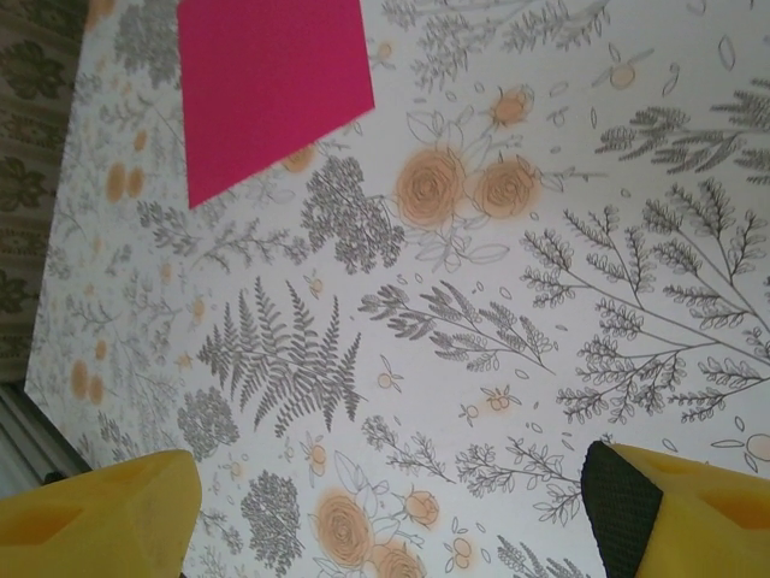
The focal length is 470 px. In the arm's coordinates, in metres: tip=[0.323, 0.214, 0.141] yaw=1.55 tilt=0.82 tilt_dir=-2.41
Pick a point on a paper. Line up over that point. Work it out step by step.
Paper: pixel (277, 69)
Going straight down, the gripper lands at: (571, 402)
Gap right in the picture ≈ -0.180 m
Gap up in the picture ≈ 0.214 m
Picture right, in the arm's axes = (cos(yaw), sin(yaw)) = (cos(1.55), sin(1.55)) = (0.021, 1.000)
Picture up, in the arm's axes = (-sin(yaw), cos(yaw)) = (-1.000, 0.021)
Move = gap right · picture right + gap up · picture up = -0.180 · (0.021, 1.000) + 0.214 · (-1.000, 0.021) = (-0.218, -0.176) m
New position = tip + move = (0.323, 0.214) + (-0.218, -0.176) = (0.105, 0.038) m
Distance to move = √((-0.218)² + (-0.176)²) = 0.280 m
Already lined up (within 0.02 m)? 0.280 ≥ 0.02, so no
